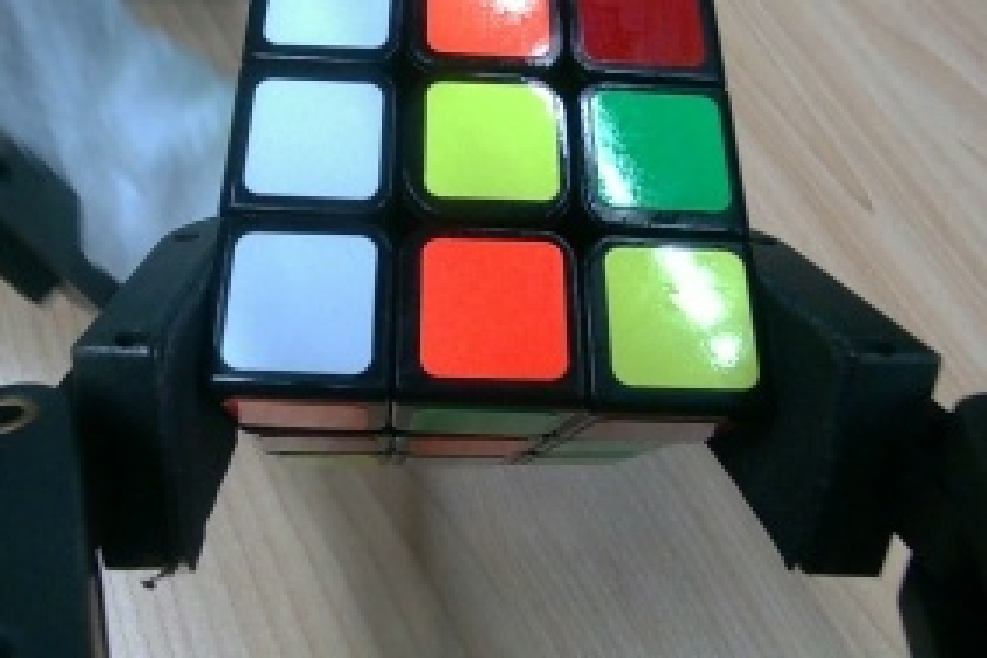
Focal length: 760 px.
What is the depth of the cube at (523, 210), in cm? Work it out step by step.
True size ≈ 5.0 cm
Opposite edges: (221, 200), (742, 218)
Size in pixels = √((742 − 221)² + (218 − 200)²) = 521 px
Distance = focal length × true size ÷ size in pixels = 760 × 5.0 ÷ 521 = 7.3 cm
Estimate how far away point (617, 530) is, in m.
0.181
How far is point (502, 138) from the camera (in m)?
0.075
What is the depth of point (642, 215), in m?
0.073
